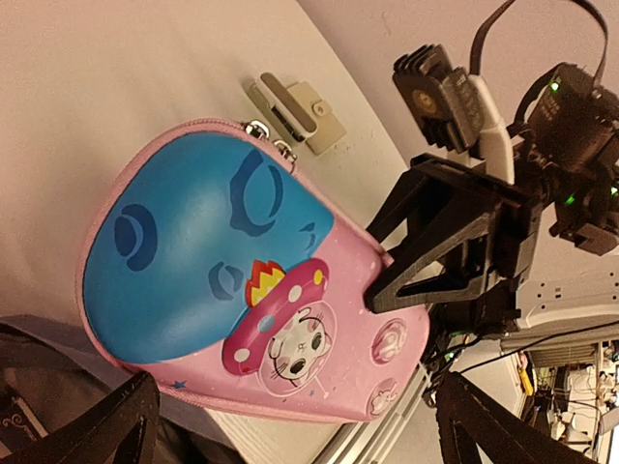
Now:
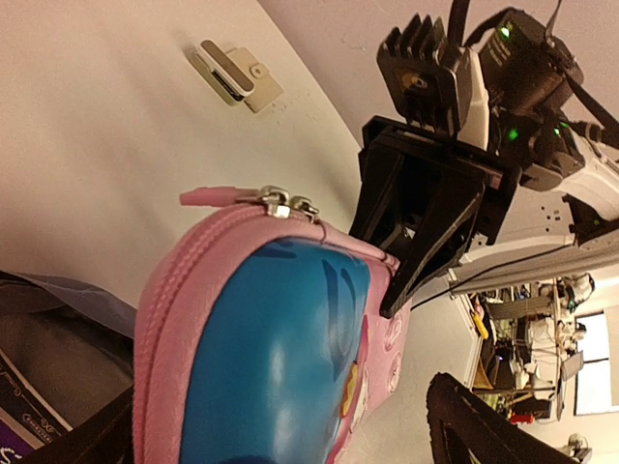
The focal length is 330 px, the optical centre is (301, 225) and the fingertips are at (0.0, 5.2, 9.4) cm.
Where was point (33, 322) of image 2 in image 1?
[59, 377]
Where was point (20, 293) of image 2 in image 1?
[41, 351]
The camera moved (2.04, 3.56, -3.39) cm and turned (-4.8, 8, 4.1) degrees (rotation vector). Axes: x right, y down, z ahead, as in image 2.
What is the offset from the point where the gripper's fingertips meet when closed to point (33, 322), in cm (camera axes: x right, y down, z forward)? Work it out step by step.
In image 1: (59, 377)
Lens distortion: too large to triangulate
Depth ≈ 20.8 cm
Right of the camera ≈ -22.8 cm
Down from the camera ≈ 8.2 cm
From the fingertips = (right, down, depth) - fingertips = (-22.8, 8.2, 20.8) - (0.0, 5.2, 9.4) = (-22.8, 3.0, 11.4) cm
Is that point where the fingertips would close? no
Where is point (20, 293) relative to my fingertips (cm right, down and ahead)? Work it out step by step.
In image 1: (41, 351)
Lens distortion: too large to triangulate
Depth ≈ 18.8 cm
Right of the camera ≈ -21.8 cm
Down from the camera ≈ 5.2 cm
From the fingertips = (right, down, depth) - fingertips = (-21.8, 5.2, 18.8) - (0.0, 5.2, 9.4) = (-21.8, 0.0, 9.4) cm
Is that point where the fingertips would close? no
